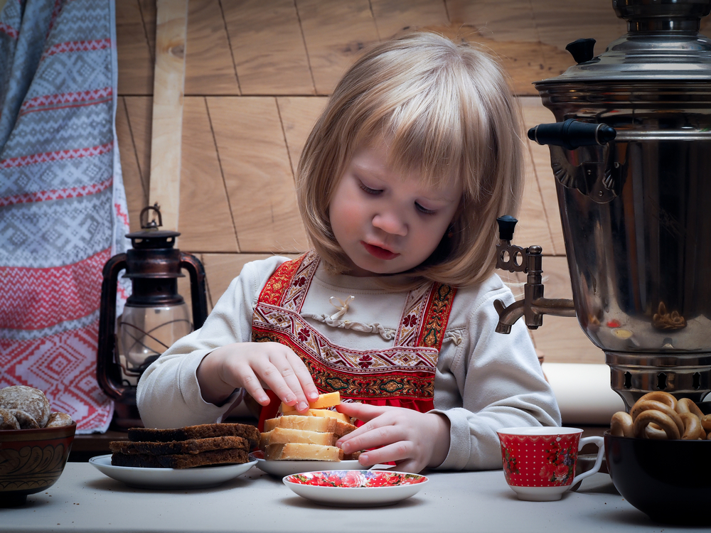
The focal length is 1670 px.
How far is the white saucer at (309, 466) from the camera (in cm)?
172.9
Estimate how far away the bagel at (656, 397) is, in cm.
157.8
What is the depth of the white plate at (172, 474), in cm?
166.2
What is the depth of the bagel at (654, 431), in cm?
155.8
